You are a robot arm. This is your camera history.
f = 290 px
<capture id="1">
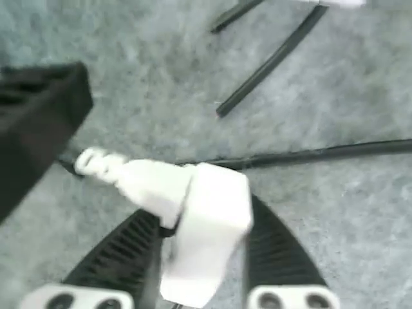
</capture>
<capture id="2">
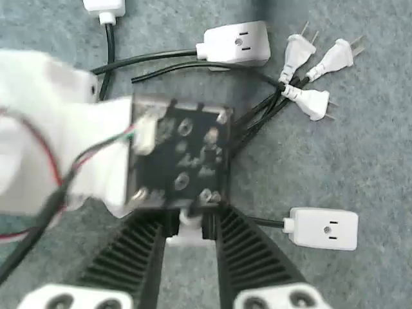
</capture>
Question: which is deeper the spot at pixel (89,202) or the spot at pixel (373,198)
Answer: spot at pixel (373,198)

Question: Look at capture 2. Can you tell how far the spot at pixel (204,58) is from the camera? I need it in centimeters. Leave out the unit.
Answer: 23.4

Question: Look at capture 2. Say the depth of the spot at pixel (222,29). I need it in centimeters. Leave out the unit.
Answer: 22.7

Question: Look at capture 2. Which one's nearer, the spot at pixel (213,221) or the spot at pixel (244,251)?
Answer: spot at pixel (244,251)

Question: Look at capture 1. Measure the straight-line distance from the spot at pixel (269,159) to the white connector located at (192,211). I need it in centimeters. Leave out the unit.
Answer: 4.6

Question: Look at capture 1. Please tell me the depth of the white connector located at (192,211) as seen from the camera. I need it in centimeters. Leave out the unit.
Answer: 10.0

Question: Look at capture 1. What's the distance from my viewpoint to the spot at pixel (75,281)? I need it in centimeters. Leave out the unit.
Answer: 7.8

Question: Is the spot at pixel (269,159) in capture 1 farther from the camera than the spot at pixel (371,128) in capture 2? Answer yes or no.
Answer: No.

